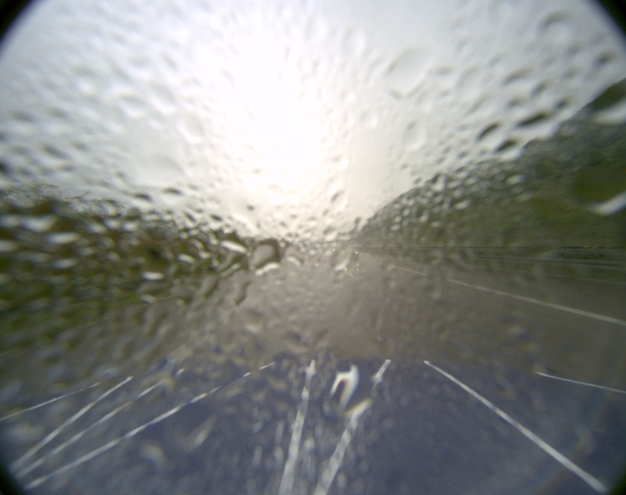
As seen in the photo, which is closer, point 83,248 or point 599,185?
point 83,248

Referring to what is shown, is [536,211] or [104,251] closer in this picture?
[104,251]

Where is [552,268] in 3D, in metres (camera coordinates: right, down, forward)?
(10.39, 0.79, 9.57)

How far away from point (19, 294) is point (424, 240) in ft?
269

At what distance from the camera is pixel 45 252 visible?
9530 mm

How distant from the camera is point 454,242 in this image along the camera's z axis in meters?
54.3

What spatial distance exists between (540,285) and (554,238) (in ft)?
102

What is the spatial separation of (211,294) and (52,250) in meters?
8.19

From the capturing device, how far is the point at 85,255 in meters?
10.7

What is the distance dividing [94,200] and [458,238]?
6316 cm

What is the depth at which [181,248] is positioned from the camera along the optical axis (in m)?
18.8

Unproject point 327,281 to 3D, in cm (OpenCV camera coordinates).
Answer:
(63, 143, 1003)

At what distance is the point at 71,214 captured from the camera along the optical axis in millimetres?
13060

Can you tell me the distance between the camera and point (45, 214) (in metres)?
11.7

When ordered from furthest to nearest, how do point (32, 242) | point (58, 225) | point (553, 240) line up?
1. point (553, 240)
2. point (58, 225)
3. point (32, 242)

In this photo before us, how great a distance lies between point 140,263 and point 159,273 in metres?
1.23

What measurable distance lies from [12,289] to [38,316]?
5224 mm

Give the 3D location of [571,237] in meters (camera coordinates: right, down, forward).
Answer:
(33.00, -1.56, 28.16)

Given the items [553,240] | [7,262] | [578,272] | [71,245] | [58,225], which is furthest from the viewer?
[553,240]

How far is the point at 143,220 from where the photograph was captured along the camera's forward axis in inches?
703

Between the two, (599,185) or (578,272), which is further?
(599,185)

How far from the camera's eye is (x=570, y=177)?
50.1 meters

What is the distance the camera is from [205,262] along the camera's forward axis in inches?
736
